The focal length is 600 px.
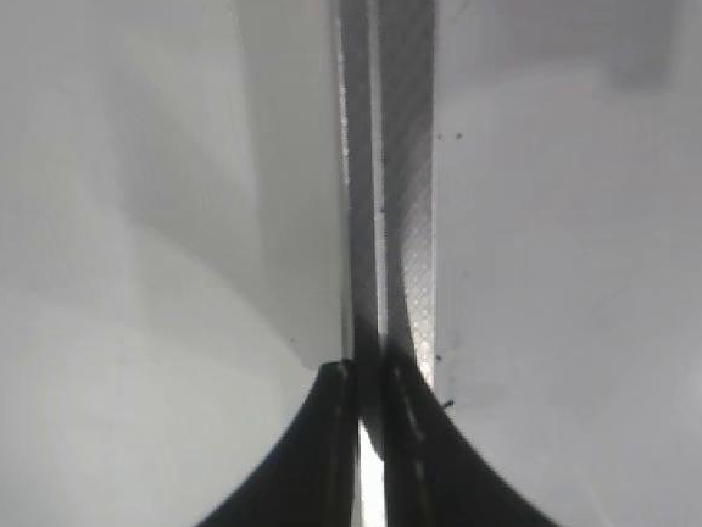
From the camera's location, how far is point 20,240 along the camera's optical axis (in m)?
0.119

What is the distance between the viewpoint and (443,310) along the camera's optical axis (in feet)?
0.409

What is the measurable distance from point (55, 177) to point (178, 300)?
0.033 meters

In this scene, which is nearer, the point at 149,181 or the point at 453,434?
the point at 453,434

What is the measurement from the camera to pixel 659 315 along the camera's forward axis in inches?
5.05

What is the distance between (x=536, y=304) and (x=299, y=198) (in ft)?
0.178

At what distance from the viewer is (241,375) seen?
0.441 feet

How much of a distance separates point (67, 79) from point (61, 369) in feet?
0.201

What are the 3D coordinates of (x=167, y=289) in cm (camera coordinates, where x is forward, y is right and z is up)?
(12.5, -3.8, -0.5)

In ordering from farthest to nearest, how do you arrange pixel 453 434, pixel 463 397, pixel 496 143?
1. pixel 463 397
2. pixel 496 143
3. pixel 453 434

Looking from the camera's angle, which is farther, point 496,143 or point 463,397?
point 463,397

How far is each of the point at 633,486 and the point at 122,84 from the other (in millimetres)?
146

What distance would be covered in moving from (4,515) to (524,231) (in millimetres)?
138

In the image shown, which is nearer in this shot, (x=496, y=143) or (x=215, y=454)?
(x=496, y=143)

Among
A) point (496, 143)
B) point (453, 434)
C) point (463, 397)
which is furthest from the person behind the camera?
point (463, 397)

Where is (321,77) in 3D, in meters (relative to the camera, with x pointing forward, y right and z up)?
(0.108, -0.005, 0.034)

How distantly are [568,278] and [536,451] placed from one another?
45 millimetres

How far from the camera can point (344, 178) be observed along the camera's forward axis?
0.114m

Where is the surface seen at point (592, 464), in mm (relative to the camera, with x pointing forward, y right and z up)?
(145, 58, -48)

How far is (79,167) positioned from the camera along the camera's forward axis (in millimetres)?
113

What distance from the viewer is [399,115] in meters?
0.107

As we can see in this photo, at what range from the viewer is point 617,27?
0.102m

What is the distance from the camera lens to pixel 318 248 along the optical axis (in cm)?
12.2
